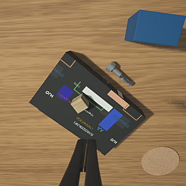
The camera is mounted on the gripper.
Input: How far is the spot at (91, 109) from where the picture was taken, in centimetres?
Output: 31.5 cm
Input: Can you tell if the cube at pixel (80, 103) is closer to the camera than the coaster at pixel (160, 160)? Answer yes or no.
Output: yes
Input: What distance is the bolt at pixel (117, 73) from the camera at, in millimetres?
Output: 310 mm
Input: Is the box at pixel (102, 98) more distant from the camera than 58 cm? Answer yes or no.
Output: no
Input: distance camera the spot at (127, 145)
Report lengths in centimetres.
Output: 39.3 cm
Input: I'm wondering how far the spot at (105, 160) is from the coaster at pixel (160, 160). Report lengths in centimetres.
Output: 15.3 cm
